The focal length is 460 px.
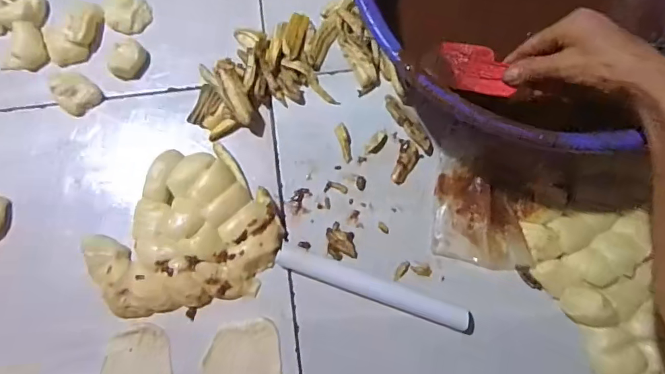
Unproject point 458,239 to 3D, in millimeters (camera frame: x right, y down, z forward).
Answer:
(142, 60, 520)

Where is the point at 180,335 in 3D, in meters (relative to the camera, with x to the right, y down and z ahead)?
(-0.165, 0.162, 0.497)

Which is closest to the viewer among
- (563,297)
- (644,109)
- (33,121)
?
(644,109)

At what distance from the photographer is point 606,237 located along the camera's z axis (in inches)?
19.97

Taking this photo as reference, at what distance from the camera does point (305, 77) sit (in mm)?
556

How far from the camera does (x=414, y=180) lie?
535 mm

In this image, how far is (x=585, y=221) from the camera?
0.511 metres

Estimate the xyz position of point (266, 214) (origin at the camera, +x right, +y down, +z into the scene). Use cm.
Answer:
(-7.3, 3.0, 51.2)

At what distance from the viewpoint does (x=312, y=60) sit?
0.562 meters

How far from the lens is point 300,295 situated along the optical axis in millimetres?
512

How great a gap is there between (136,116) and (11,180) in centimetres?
16.1

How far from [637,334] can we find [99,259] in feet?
1.906

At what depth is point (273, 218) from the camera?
51.6 centimetres

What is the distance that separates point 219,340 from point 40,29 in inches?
17.32

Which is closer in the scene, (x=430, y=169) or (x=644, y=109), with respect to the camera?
(x=644, y=109)

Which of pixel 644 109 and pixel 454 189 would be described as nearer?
pixel 644 109

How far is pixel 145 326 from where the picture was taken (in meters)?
0.497

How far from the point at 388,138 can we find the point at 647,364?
368 millimetres

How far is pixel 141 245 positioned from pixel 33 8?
0.326m

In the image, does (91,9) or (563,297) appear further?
(91,9)

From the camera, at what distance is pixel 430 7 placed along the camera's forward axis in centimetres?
62.0

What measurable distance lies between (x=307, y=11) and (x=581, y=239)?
16.72 inches

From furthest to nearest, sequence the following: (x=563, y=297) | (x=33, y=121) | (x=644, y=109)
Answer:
1. (x=33, y=121)
2. (x=563, y=297)
3. (x=644, y=109)
